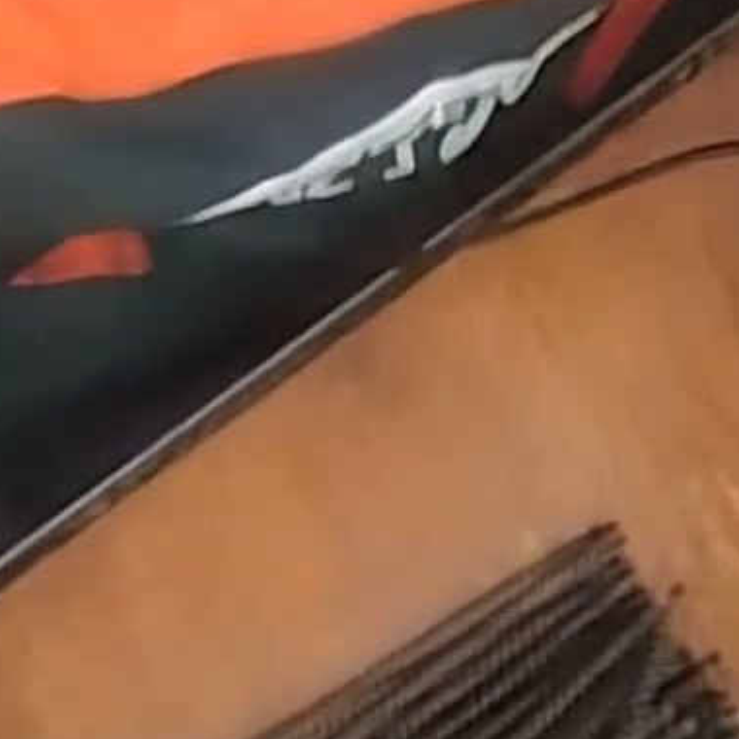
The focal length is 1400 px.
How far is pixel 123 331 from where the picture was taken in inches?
18.78

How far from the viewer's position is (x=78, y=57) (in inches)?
10.68

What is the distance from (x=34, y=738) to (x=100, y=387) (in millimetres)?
136

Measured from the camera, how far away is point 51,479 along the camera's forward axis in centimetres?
47.0

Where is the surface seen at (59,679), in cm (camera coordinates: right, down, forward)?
(-8.8, 8.8, 38.6)

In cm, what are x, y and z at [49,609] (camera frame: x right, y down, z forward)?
(-9.2, 6.9, 39.1)

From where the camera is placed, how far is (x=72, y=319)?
0.475m

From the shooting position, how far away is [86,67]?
0.276 m

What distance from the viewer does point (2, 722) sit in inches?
14.96

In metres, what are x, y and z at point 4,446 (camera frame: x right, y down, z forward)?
(-0.125, 0.026, 0.471)

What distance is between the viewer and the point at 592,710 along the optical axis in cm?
37.2

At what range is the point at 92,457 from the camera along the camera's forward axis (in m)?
0.472

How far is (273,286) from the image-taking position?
47.9 cm

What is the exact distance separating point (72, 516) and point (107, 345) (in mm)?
91

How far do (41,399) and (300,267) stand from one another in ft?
0.327

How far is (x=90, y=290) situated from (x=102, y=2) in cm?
22.5

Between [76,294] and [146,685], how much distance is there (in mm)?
150

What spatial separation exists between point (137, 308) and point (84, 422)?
0.043 m
